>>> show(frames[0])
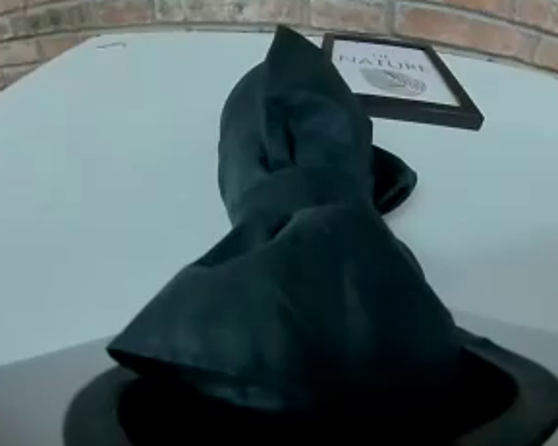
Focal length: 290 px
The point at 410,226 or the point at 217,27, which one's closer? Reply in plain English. Going with the point at 410,226.
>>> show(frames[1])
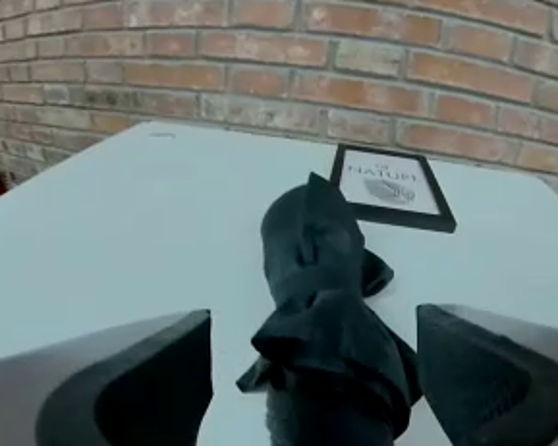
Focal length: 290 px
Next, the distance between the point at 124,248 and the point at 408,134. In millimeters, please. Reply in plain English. My estimate is 442 mm.
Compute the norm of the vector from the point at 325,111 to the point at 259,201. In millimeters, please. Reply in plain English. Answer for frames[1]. 231 mm
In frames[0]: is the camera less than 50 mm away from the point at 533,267 no
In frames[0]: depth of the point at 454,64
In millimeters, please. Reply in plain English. Approximately 301 mm.
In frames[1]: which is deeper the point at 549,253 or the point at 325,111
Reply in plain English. It's the point at 325,111.
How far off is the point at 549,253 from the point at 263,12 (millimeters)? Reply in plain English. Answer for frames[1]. About 528 mm, straight-line.
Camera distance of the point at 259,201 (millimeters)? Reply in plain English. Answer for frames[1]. Roughly 334 mm.
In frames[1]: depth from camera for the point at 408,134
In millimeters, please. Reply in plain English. About 447 mm from the camera.
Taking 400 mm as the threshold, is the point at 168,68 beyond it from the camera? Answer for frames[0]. no
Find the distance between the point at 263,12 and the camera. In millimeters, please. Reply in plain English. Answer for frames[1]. I'd estimate 396 mm.
